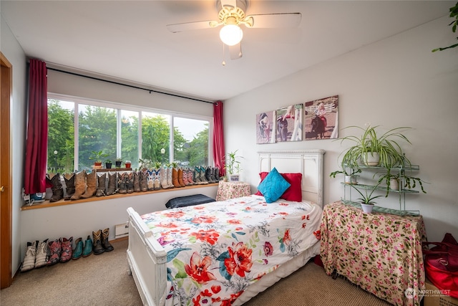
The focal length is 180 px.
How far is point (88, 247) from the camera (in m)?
2.44
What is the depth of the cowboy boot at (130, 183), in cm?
306.9
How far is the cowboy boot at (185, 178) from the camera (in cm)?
368.2
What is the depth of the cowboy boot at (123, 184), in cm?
301.4
